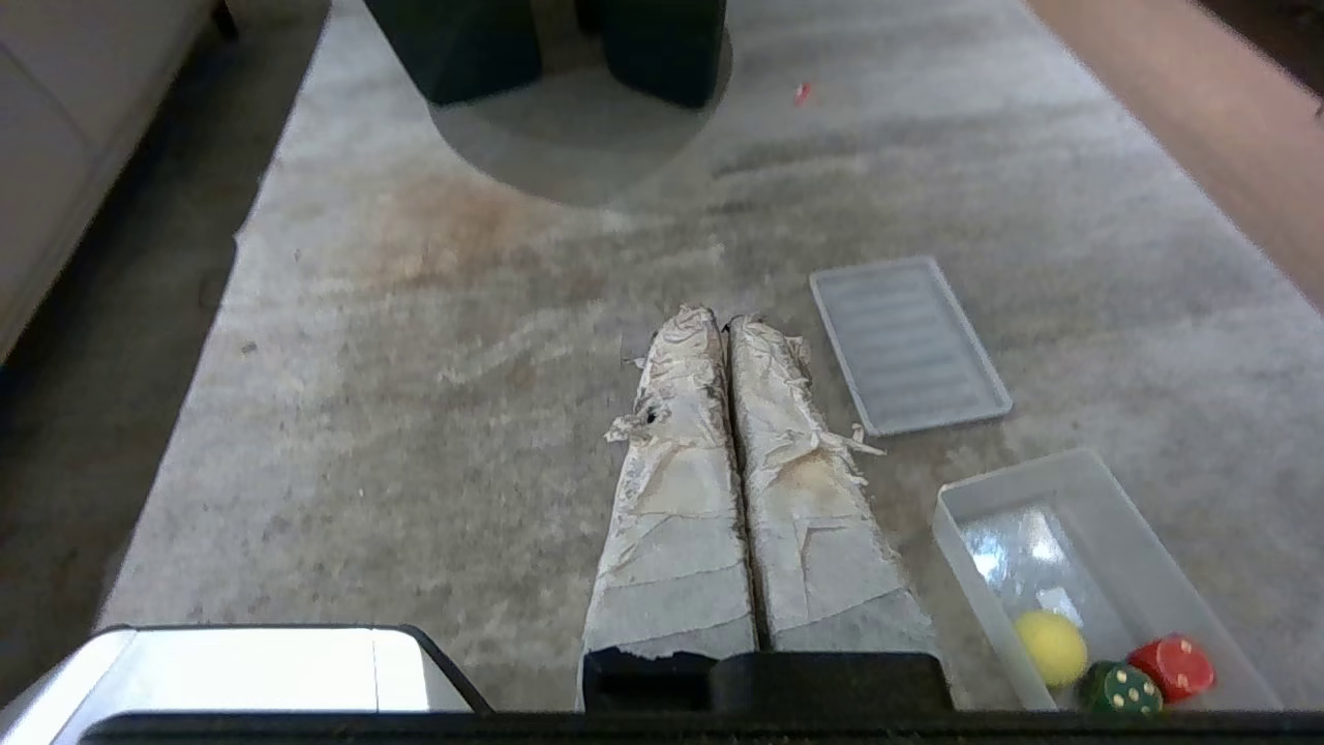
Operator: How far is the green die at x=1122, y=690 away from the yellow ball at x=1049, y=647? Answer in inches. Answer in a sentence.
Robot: The green die at x=1122, y=690 and the yellow ball at x=1049, y=647 are 2.6in apart.
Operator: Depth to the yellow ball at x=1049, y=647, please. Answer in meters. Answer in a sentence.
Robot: Looking through the camera, the yellow ball at x=1049, y=647 is about 0.604m away.
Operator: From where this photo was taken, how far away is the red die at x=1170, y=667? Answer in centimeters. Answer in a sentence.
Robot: The depth of the red die at x=1170, y=667 is 59.0cm.
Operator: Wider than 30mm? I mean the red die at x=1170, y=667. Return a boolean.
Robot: True
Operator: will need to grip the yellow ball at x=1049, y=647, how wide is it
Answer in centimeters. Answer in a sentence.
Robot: The width of the yellow ball at x=1049, y=647 is 5.4cm.
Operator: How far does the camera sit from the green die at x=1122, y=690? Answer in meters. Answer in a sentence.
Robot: The estimated depth of the green die at x=1122, y=690 from the camera is 0.583m.
